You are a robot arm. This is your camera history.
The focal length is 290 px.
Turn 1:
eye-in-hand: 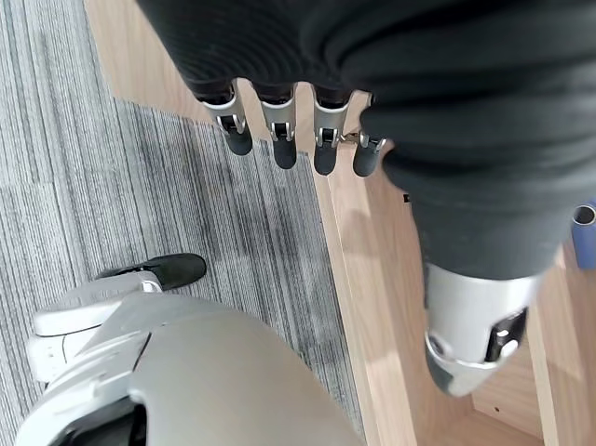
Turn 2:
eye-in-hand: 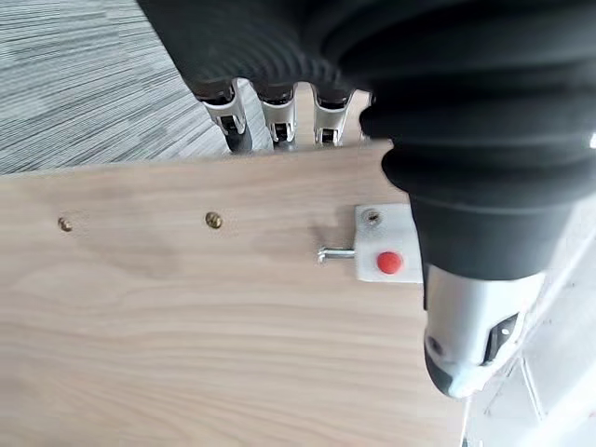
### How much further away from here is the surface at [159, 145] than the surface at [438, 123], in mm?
1028 mm

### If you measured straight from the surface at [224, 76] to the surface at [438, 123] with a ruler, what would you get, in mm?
63 mm

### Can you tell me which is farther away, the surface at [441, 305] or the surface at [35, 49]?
the surface at [35, 49]

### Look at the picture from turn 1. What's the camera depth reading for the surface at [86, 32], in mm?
528 mm

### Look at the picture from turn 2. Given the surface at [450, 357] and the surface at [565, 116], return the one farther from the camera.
the surface at [450, 357]

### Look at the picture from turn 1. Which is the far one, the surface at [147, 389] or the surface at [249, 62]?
the surface at [147, 389]

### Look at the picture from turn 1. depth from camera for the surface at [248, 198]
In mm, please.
646 mm

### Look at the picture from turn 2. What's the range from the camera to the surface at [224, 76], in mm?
84 mm

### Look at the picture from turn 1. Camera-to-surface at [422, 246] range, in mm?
77 mm

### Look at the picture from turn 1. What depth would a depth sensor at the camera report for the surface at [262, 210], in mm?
659 mm

